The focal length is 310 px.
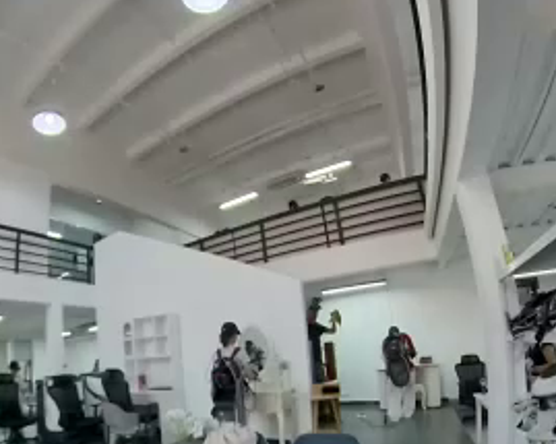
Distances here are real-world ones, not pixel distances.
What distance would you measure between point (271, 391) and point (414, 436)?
1.878m

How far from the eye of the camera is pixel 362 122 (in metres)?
7.091

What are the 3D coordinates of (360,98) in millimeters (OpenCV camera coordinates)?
(1622, -2405, 6417)

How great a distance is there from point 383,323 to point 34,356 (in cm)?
710.9

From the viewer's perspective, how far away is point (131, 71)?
17.266ft

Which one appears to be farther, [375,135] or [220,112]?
[375,135]

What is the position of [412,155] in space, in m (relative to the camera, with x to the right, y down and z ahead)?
(2.650, -1.370, 6.555)

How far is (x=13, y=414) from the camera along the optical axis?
2.627 metres

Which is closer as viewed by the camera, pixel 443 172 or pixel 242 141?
pixel 443 172

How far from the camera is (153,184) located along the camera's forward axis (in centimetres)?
702.6

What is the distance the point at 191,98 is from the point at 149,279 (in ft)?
12.069

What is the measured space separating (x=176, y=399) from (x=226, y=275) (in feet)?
5.944

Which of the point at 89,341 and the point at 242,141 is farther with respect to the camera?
the point at 242,141

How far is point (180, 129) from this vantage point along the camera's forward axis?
6.256 m

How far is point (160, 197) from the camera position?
23.208 ft

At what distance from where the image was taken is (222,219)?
8584 mm

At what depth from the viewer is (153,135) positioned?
253.76 inches

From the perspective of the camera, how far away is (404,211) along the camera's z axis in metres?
4.954

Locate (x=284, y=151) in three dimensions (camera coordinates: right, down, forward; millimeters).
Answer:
(159, -1583, 7495)

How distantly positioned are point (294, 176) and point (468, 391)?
18.659 feet

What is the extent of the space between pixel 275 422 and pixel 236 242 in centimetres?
343.3

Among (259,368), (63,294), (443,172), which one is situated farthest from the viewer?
(63,294)

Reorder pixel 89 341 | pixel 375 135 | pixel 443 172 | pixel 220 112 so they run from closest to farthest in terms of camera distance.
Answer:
pixel 443 172, pixel 89 341, pixel 220 112, pixel 375 135
